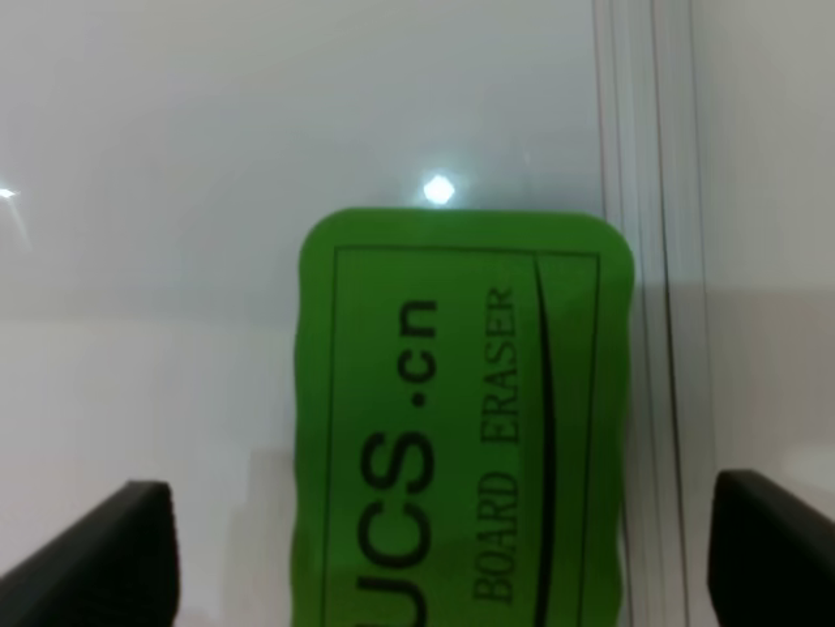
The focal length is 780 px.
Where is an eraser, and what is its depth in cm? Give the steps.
Pixel: (457, 433)
Opposite edges: (296, 417), (624, 423)
Size in pixels = sqrt((624 - 296)**2 + (423 - 417)**2) = 328 px
True size ~ 6.2 cm
Distance from the camera = focal length * true size / size in pixels = 780 * 6.2 / 328 = 14.7 cm
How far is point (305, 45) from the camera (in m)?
0.17
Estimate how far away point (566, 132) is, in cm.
16.6
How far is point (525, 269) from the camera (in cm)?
14.6
